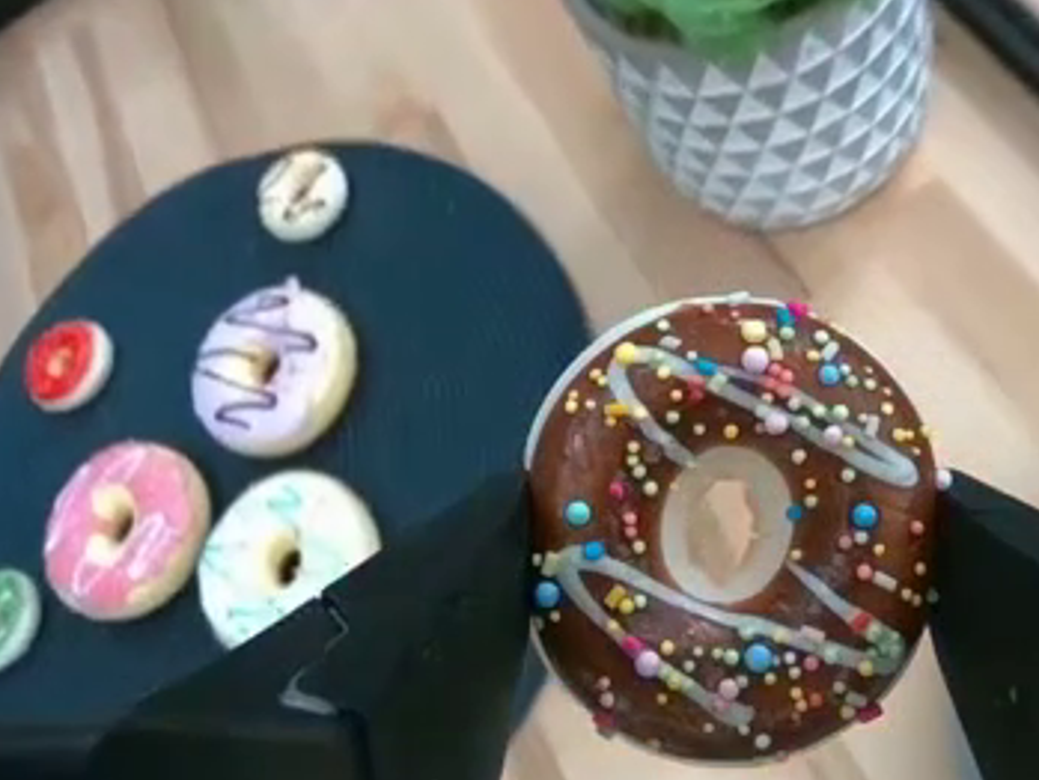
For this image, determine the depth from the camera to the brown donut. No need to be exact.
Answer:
9 cm
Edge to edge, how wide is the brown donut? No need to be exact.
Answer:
4 cm
